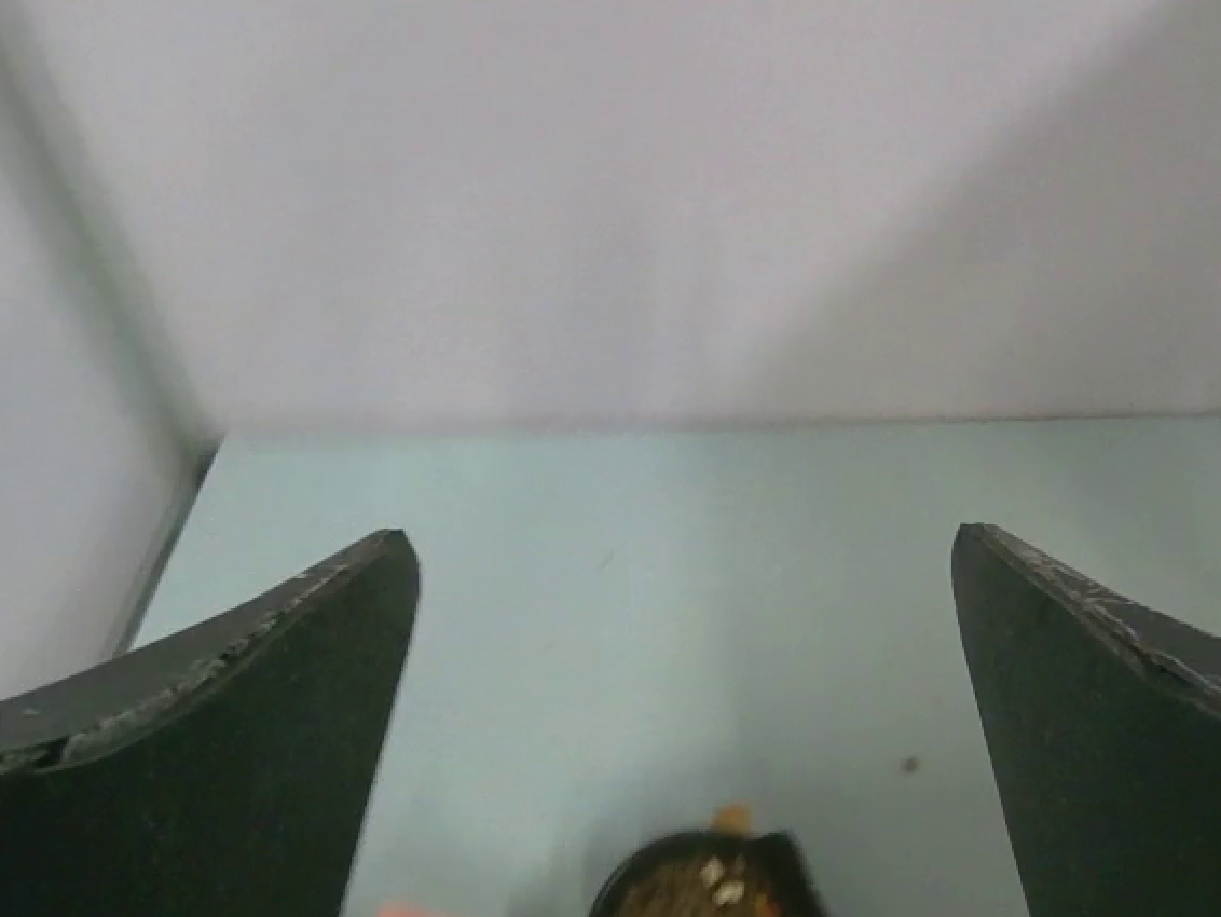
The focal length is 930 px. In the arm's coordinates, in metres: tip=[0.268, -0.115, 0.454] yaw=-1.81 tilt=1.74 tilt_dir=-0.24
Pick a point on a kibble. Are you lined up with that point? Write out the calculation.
Kibble: at (712, 911)
Spot straight below the gripper: below the image
Offset right in the image ≈ 0.015 m
Offset up in the image ≈ 0.109 m
Image right, in the arm's axes = (cos(yaw), sin(yaw)) = (cos(-1.81), sin(-1.81)) = (-0.237, -0.972)
Image up, in the arm's axes = (-sin(yaw), cos(yaw)) = (0.972, -0.237)
Move = offset right × image right + offset up × image up = 0.015 × (-0.237, -0.972) + 0.109 × (0.972, -0.237) = (0.102, -0.040) m
Goal = tip + move = (0.268, -0.115) + (0.102, -0.040) = (0.370, -0.155) m
Distance to move = √(0.102² + (-0.040)²) = 0.110 m
Lined up (within 0.02 m)? 0.110 ≥ 0.02, so no
